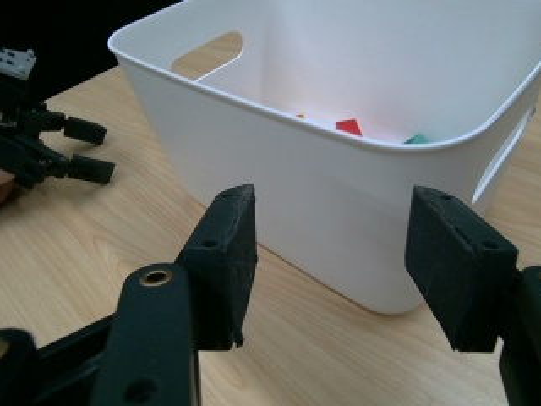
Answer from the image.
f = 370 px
The camera is separated from the spot at x=479, y=175 by 15.6 cm.
The camera is separated from the spot at x=344, y=334 by 23.7 cm.
The camera is separated from the spot at x=340, y=268 by 21.8 cm.
